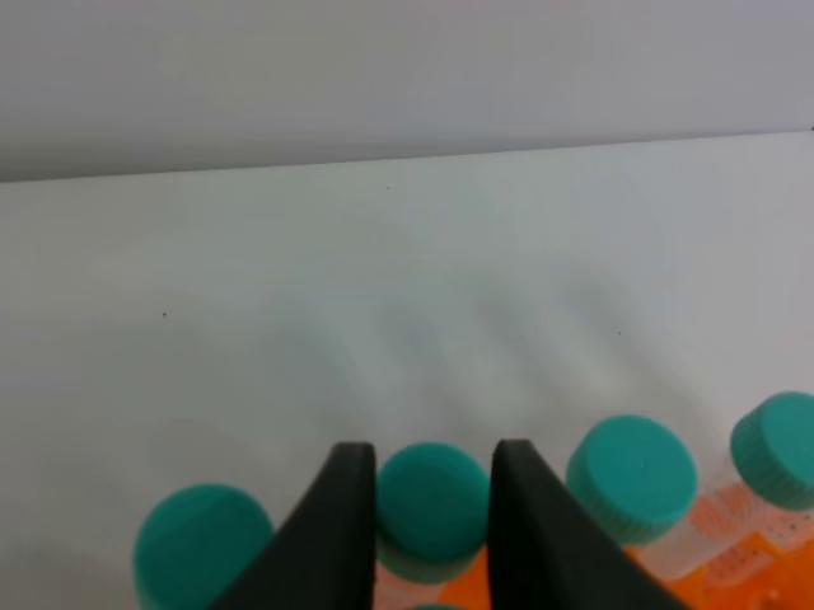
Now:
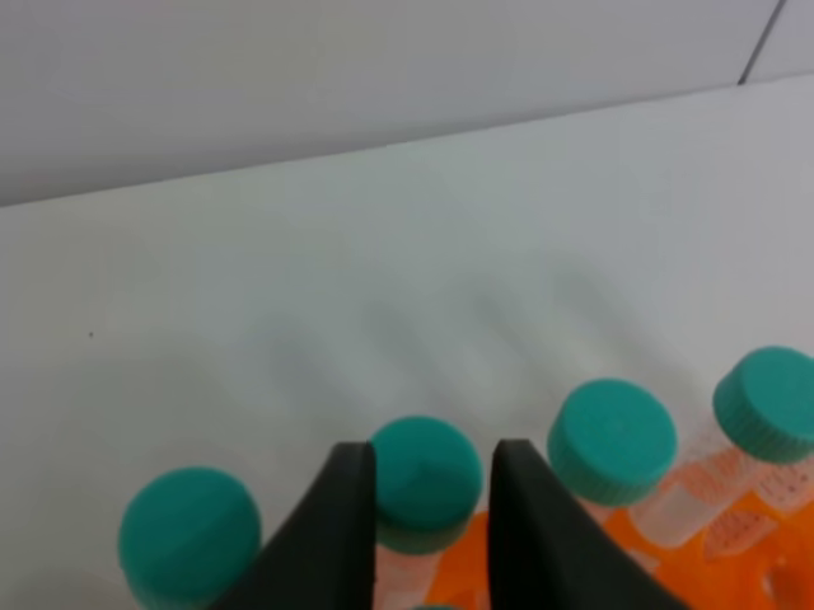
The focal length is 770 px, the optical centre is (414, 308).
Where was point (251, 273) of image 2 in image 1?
[319, 265]
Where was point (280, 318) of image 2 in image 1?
[345, 313]
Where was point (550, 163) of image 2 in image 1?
[619, 186]
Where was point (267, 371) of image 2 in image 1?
[330, 365]
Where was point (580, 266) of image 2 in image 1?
[643, 293]
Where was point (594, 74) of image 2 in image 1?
[672, 102]
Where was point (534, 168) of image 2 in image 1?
[603, 189]
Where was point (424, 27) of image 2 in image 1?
[513, 39]
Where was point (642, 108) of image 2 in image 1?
[714, 141]
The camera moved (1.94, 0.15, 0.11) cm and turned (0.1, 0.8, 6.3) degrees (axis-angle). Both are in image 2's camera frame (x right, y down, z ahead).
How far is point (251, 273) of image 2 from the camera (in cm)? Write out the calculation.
Match in image 1: (319, 265)
Lens distortion: small
Without the rotation = (319, 265) rotated by (-0.1, -0.8, -6.3) degrees = (304, 278)
Parallax in x = 304 - 251 = 53 px
Pixels from centre = 304 - 414 = -110 px
Depth = (focal length * move right - pixels from centre * move ahead) / parallax = (770 * 1.94 - (-110) * 0.11) / 53 = (1493.8 - (-12.1)) / 53 = 1505.9 / 53 = 28.4 cm
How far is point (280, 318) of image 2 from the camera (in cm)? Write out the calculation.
Match in image 1: (345, 313)
Lens distortion: small
Without the rotation = (345, 313) rotated by (-0.1, -0.8, -6.3) degrees = (335, 322)
Parallax in x = 335 - 280 = 55 px
Pixels from centre = 335 - 414 = -79 px
Depth = (focal length * move right - pixels from centre * move ahead) / parallax = (770 * 1.94 - (-79) * 0.11) / 55 = (1493.8 - (-8.69)) / 55 = 1502.49 / 55 = 27.3 cm
